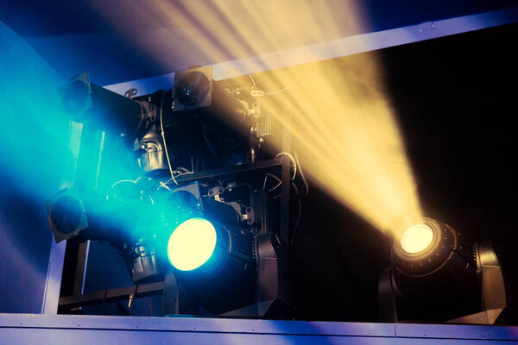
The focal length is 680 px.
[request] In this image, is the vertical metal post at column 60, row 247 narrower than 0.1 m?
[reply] Yep
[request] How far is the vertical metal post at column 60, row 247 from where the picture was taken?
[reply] 2.96 m
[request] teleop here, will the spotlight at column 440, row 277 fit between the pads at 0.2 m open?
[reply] Nope
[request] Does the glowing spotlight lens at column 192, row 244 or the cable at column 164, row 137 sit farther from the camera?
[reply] The cable
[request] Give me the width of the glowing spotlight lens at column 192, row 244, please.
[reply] 0.19 m
